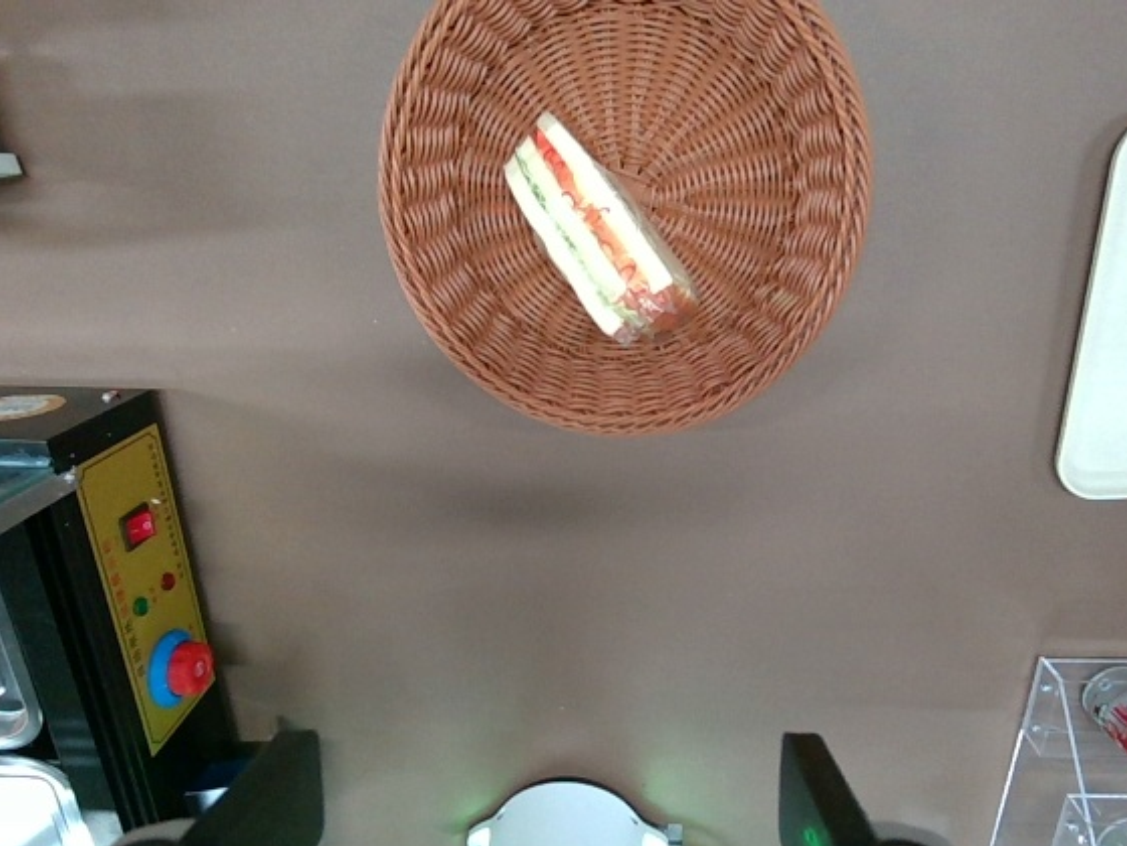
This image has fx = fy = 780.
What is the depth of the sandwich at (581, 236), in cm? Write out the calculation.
Real span ~ 5.4 cm
Edge pixels: (552, 259), (629, 201)
Span in pixels = sqrt((629 - 552)**2 + (259 - 201)**2) = 96 px
Depth = focal length * real span / span in pixels = 780 * 5.4 / 96 = 43.9 cm
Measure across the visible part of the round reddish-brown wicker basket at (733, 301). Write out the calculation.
Real span ~ 29.1 cm
Edge pixels: (381, 217), (866, 217)
Span in pixels = 866 - 381 = 485 px
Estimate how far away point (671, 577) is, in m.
0.628
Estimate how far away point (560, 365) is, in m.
0.539
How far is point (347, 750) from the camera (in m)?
0.710
